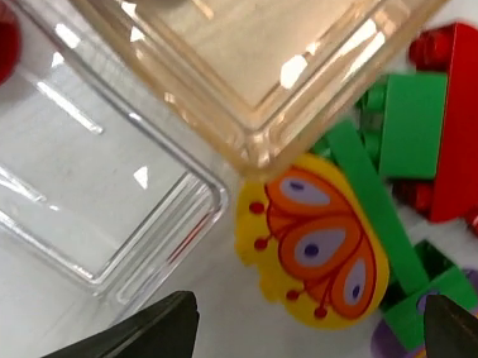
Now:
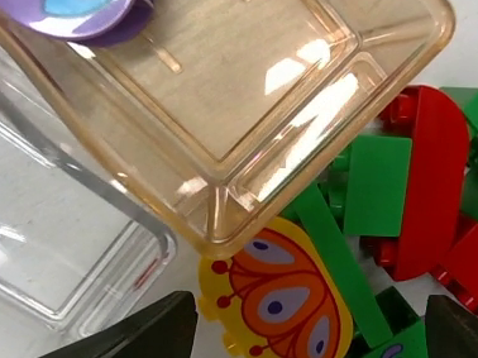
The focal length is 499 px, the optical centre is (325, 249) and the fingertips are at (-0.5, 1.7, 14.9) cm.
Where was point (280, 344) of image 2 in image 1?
[316, 289]
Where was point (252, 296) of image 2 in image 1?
[288, 238]
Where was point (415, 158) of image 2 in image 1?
[450, 98]
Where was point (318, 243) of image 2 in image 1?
[354, 184]
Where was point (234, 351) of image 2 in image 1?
[271, 296]
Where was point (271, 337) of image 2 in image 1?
[307, 281]
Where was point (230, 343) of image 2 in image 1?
[267, 288]
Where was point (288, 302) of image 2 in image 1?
[324, 245]
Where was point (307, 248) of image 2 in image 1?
[343, 189]
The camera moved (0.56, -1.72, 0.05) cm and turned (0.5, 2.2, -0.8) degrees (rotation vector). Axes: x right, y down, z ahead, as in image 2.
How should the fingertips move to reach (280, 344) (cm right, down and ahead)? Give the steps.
Match in image 1: (316, 289)
Lens distortion: small
Without the rotation = (316, 289) rotated by (-0.5, -2.2, 0.8) degrees = (296, 293)
Shift in y = 293 - 344 = -51 px
Pixels from centre = 293 - 249 = 44 px
Depth = (focal length · move down - pixels from centre · move ahead) / shift = (499 · (-1.72) - 44 · 0.05) / (-51) = (-858.28 - 2.2) / (-51) = -860.48 / (-51) = 16.9 cm
Right of the camera = (x - centre x) · depth / focal length = (280 - 325) · 16.9 / 499 = -1.5 cm
Down from the camera = (y - centre y) · depth / focal length = (344 - 249) · 16.9 / 499 = 3.2 cm
From the fingertips = (right, down, depth) - fingertips = (-1.5, 3.2, 16.9) - (-0.5, 1.7, 14.9) = (-1.0, 1.5, 2.0) cm
Between the fingers? no
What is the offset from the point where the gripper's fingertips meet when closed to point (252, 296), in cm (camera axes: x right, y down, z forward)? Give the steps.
Match in image 1: (288, 238)
Lens distortion: small
Without the rotation = (288, 238) rotated by (-0.5, -2.2, 0.8) degrees = (269, 242)
Shift in y = 242 - 296 = -54 px
Pixels from centre = 242 - 249 = -7 px
Depth = (focal length · move down - pixels from centre · move ahead) / shift = (499 · (-1.72) - (-7) · 0.05) / (-54) = (-858.28 - (-0.35)) / (-54) = -857.93 / (-54) = 15.9 cm
Right of the camera = (x - centre x) · depth / focal length = (252 - 325) · 15.9 / 499 = -2.3 cm
Down from the camera = (y - centre y) · depth / focal length = (296 - 249) · 15.9 / 499 = 1.5 cm
From the fingertips = (right, down, depth) - fingertips = (-2.3, 1.5, 15.9) - (-0.5, 1.7, 14.9) = (-1.8, -0.2, 1.0) cm
Between the fingers? maybe
